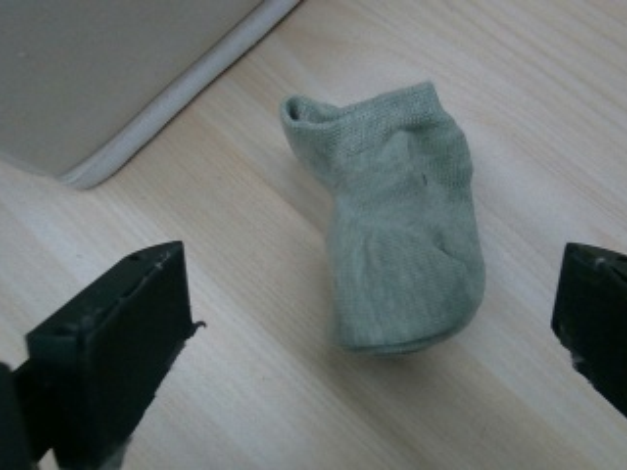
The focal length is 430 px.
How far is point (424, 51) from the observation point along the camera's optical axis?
18.0 centimetres

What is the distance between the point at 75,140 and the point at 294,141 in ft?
0.265

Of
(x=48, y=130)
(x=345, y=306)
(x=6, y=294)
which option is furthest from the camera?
(x=6, y=294)

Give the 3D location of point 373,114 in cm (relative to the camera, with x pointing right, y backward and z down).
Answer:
(1.9, -13.0, -3.7)

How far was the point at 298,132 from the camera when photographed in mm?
139

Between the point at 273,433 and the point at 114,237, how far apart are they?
0.098m

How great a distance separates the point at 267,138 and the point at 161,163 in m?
0.045

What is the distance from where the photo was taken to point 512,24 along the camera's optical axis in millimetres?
179

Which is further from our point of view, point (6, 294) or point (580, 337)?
point (6, 294)

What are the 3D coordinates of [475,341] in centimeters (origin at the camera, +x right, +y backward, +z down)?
(6.0, -15.4, 3.9)

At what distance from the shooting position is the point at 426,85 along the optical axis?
0.130 m

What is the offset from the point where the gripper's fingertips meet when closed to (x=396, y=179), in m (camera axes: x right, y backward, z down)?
(0.011, -0.015, -0.023)

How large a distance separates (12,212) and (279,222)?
0.360 ft

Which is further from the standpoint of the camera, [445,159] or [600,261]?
[445,159]

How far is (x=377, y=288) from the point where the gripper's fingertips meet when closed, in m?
0.011

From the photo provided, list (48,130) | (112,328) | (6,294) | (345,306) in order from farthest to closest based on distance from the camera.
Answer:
(6,294) > (48,130) > (345,306) > (112,328)

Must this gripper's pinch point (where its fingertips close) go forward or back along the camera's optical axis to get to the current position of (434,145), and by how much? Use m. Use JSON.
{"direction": "forward", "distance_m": 0.023}

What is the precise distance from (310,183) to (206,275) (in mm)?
54

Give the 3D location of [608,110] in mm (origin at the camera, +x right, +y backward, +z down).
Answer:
(122, -168, -51)

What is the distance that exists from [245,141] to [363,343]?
0.100m

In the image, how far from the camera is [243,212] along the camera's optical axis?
0.171 metres

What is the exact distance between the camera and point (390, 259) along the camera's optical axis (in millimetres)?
119

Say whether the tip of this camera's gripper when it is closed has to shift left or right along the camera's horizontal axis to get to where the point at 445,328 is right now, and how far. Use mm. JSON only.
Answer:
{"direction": "right", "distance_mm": 23}

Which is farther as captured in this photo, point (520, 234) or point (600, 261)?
point (520, 234)

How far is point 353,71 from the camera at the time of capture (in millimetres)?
180

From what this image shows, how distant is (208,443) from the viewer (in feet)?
0.508

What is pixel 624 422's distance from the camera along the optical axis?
145mm
